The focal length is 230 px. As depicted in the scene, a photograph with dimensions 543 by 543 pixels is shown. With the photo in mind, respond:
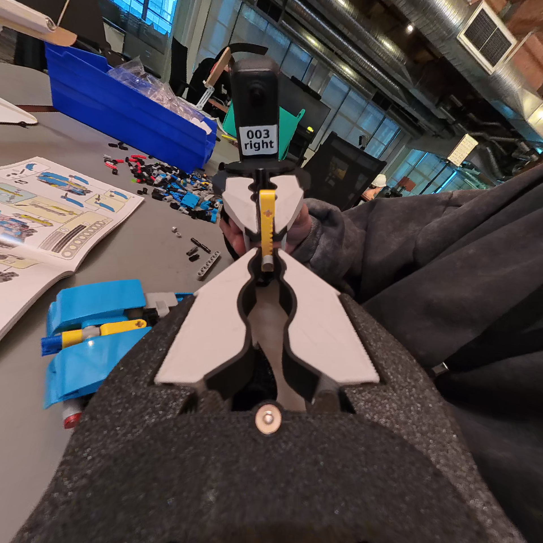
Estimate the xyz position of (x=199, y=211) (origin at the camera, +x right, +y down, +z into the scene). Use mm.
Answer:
(-125, -104, 393)

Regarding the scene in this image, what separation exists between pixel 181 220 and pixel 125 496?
360mm

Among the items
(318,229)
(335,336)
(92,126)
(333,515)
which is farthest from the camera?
(92,126)

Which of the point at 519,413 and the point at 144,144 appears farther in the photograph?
the point at 144,144

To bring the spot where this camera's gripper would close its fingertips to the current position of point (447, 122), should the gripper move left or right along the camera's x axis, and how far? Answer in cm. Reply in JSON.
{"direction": "right", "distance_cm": 382.7}

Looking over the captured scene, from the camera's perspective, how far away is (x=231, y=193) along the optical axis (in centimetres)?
17.5

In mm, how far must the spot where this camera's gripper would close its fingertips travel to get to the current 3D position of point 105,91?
514

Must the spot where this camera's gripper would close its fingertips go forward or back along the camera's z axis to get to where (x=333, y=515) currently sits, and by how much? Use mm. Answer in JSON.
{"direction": "back", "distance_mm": 114}

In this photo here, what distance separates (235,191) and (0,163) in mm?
298

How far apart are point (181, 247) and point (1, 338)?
18.9cm

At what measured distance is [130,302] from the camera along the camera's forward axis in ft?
0.472

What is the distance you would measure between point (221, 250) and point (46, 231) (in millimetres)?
193

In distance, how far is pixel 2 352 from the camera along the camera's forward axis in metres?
0.140

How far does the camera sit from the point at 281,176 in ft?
0.704

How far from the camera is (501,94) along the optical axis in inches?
121.69

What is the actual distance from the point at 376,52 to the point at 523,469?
6132 mm

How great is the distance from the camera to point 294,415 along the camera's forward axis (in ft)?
0.171

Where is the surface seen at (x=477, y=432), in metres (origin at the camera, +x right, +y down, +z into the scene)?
(0.170, 0.133, 0.188)

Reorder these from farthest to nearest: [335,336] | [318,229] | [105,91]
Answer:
[105,91] → [318,229] → [335,336]

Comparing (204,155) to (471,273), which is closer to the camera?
(471,273)

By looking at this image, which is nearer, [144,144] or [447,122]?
[144,144]

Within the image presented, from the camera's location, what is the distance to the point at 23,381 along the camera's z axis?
13.5cm

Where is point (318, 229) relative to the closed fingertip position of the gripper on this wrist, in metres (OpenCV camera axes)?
(0.070, -0.048, 0.186)

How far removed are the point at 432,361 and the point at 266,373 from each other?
0.188 m

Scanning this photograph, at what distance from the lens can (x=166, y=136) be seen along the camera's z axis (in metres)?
0.470

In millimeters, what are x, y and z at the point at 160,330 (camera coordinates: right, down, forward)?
(-38, 20, 79)

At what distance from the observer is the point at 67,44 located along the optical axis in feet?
1.107
